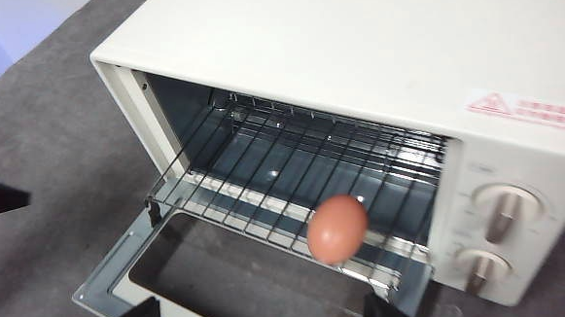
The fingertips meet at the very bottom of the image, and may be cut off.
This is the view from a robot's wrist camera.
what correction lines the end effector up with the cream toaster oven? horizontal and vertical
=> 48 mm to the right; 68 mm up.
Forward gap along the tool axis between gripper tips and the cream toaster oven?
=> About 220 mm.
Work out how far the gripper fingertips are from the reddish-brown egg.
=> About 226 mm.
